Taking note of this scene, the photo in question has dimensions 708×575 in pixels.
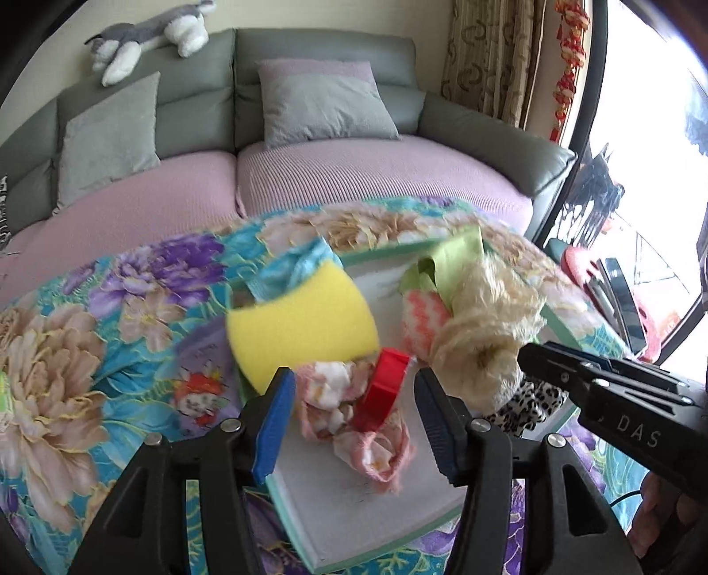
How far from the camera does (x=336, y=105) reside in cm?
62.5

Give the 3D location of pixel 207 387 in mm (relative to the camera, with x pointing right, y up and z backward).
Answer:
(-102, -58, -166)

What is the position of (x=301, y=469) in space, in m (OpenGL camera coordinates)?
(-0.034, -0.109, -0.154)

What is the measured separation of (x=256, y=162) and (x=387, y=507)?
69.4 centimetres

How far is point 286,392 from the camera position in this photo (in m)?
0.10

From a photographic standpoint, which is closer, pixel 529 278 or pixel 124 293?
pixel 124 293

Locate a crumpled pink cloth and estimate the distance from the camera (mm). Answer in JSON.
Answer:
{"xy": [375, 451], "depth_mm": 149}

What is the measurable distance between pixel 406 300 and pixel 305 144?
60.8cm

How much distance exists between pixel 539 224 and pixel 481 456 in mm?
1013

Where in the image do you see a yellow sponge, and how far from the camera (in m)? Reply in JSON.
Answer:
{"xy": [304, 319], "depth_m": 0.172}

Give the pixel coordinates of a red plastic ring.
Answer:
(382, 389)

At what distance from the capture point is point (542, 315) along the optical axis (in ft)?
0.80

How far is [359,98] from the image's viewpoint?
25.64 inches

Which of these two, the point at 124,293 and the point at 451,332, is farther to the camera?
the point at 124,293

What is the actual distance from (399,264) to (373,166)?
0.34 metres

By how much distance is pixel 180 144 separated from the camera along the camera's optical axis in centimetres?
62.1

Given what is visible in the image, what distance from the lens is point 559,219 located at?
1225mm

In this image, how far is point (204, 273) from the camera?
0.27 metres

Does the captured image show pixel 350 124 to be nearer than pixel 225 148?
Yes

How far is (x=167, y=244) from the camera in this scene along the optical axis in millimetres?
305
